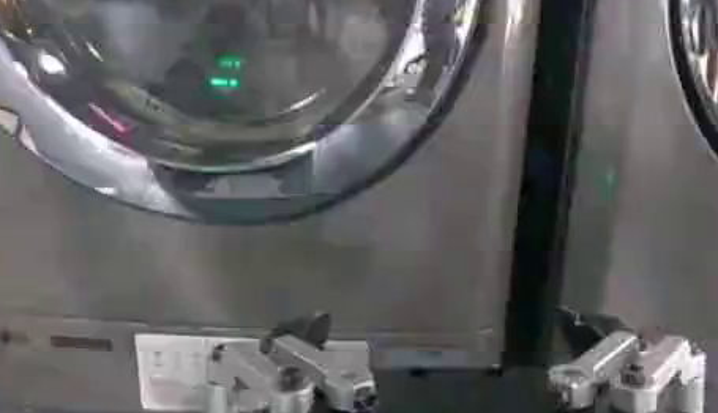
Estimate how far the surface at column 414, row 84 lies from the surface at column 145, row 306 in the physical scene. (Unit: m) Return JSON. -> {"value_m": 0.427}
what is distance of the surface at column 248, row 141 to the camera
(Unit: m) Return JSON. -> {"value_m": 0.630}
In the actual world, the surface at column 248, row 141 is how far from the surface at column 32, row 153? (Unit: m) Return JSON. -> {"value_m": 0.245}
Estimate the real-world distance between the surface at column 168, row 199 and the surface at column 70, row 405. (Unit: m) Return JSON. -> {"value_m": 0.316}
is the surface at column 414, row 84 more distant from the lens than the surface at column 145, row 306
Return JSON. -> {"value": false}
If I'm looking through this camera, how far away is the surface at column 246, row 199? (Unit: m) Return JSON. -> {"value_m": 0.635}
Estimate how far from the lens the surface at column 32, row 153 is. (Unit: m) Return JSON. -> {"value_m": 0.643}
